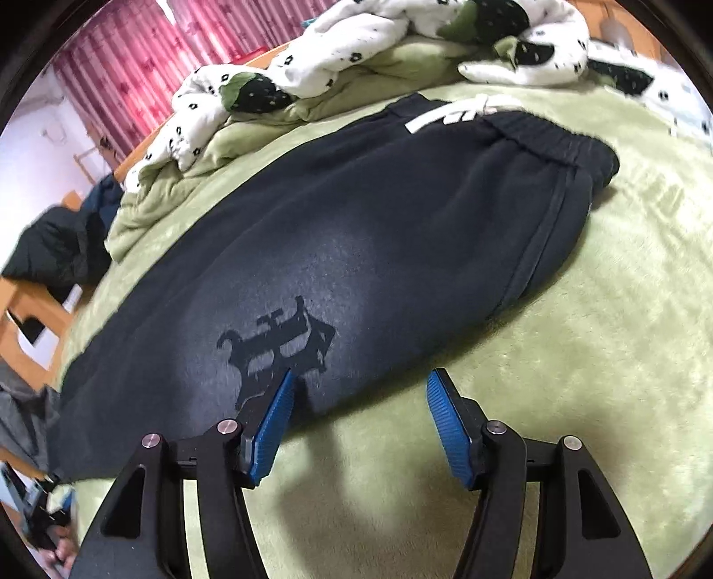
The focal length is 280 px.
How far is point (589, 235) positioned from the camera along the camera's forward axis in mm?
121

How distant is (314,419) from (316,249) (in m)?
0.10

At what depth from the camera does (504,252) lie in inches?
4.72

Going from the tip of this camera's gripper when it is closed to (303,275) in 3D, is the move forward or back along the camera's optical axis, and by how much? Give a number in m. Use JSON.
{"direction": "forward", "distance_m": 0.025}

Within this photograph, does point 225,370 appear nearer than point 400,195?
Yes

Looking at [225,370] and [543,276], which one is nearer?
[543,276]

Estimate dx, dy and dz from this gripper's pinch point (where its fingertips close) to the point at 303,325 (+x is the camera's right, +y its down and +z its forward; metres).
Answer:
(-0.031, -0.025, 0.008)

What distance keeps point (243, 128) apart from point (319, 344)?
636 mm

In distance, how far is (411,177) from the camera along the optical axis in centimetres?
16.6

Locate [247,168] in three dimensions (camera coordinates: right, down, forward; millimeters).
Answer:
(-224, -266, 459)

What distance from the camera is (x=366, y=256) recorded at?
0.480ft

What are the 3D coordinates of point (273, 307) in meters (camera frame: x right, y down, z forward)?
(-0.050, 0.002, 0.150)

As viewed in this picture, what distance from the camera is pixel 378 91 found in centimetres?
44.7

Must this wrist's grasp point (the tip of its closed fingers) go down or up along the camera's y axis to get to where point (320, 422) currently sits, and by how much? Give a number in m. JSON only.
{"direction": "down", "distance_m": 0.023}

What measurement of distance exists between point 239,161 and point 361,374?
0.62 metres

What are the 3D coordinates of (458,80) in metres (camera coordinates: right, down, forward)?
(0.205, -0.474, 0.414)

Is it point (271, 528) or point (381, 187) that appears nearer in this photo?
point (271, 528)

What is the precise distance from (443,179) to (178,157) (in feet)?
2.31

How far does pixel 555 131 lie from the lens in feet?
0.46

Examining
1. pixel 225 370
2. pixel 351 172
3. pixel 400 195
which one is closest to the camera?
pixel 225 370

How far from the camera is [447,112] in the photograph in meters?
0.21

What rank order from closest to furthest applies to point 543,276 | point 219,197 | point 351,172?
point 543,276 < point 351,172 < point 219,197

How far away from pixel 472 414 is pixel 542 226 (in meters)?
0.10

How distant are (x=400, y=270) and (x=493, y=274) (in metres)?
0.05

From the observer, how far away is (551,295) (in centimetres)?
11.5

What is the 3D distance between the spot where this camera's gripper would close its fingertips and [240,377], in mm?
66

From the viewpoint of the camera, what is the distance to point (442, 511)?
0.08 meters
